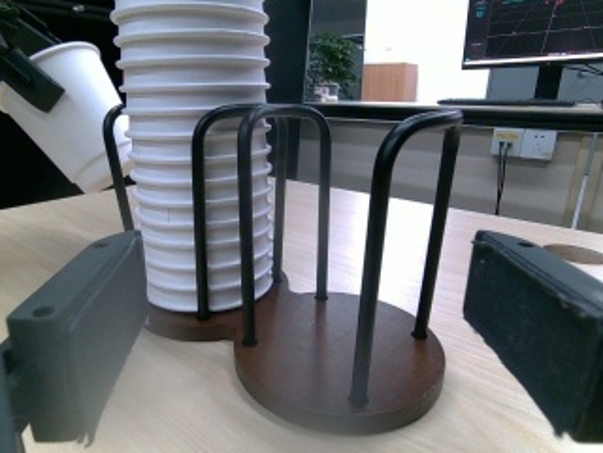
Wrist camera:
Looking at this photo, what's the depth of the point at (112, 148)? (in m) 0.248
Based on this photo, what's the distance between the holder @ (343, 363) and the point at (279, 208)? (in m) 0.113
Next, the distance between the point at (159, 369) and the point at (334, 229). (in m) 0.257
